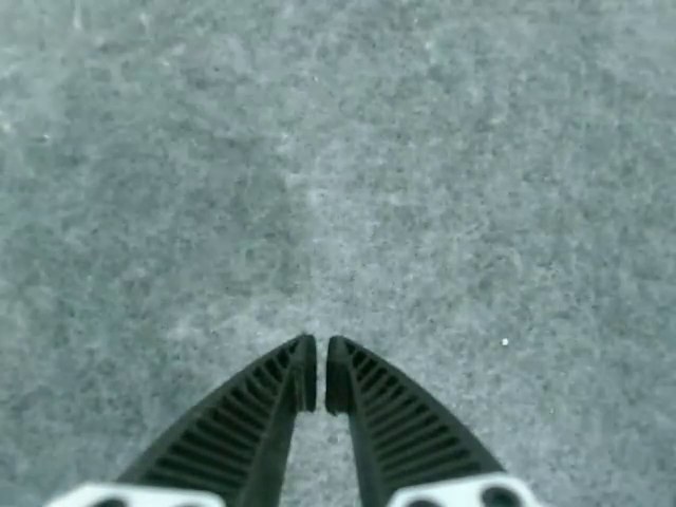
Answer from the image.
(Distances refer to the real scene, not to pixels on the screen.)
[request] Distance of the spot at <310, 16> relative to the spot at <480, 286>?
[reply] 9.7 cm
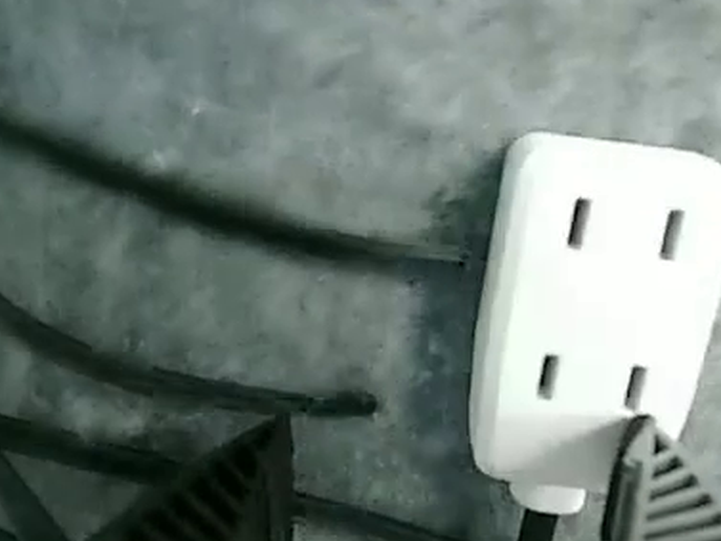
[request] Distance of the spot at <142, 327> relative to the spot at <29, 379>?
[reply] 2.3 cm
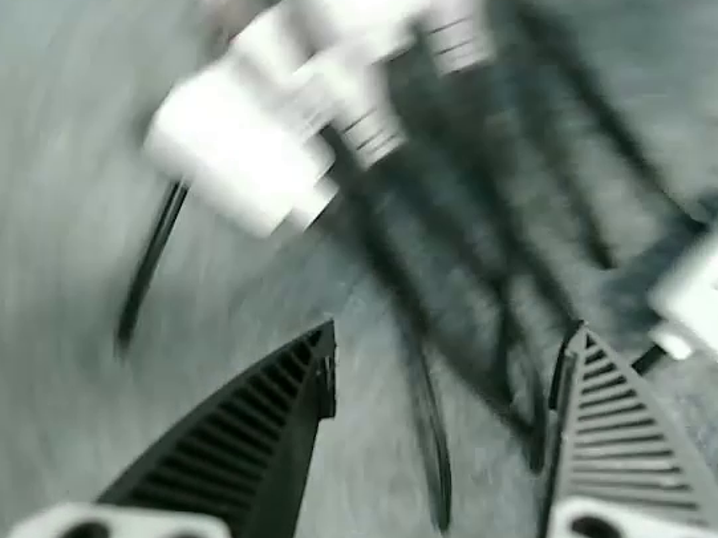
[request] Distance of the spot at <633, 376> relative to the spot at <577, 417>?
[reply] 1.5 cm
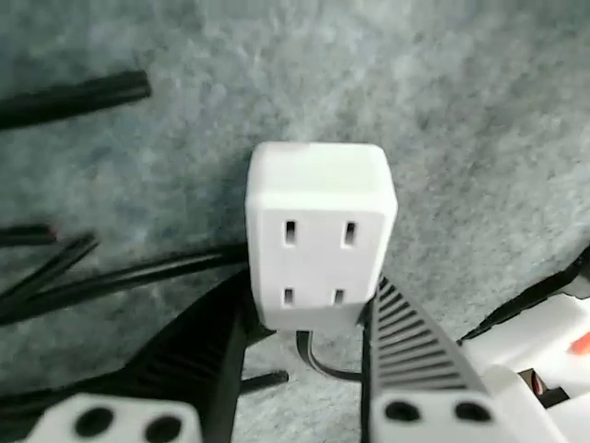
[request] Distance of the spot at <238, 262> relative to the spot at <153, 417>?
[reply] 4.8 cm
